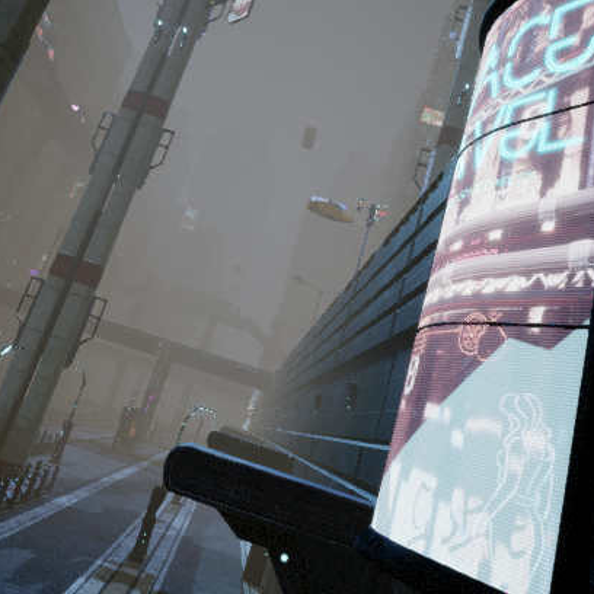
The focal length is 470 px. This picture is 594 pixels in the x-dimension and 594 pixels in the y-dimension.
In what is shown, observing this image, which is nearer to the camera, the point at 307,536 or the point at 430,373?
the point at 307,536

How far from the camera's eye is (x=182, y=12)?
24.0 metres

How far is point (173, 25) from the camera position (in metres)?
24.2

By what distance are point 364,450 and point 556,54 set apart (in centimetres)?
760

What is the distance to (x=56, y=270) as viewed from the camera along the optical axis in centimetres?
1972

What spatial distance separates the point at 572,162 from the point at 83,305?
1874 centimetres

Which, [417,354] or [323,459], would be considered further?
[323,459]

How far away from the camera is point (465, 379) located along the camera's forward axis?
6567 mm

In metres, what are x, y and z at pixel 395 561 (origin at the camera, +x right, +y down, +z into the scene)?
(0.81, 2.25, 3.99)

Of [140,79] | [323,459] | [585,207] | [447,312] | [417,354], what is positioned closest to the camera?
[585,207]

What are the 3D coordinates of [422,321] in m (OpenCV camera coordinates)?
(2.32, 0.49, 9.20)

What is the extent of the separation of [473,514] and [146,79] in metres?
23.9

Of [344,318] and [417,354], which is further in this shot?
[344,318]

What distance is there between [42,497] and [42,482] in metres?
0.90

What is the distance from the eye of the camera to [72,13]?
7581 centimetres

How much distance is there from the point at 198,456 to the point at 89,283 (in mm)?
15485

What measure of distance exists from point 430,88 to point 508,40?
60.0 meters

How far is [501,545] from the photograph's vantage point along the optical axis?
15.7 ft

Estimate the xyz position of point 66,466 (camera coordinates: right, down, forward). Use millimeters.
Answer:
(-13828, 10175, 25931)

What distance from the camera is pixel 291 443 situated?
21002mm

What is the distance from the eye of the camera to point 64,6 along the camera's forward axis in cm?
7479

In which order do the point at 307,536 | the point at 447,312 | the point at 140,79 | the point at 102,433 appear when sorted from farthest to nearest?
the point at 102,433 > the point at 140,79 > the point at 447,312 > the point at 307,536

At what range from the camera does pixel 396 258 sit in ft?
42.2
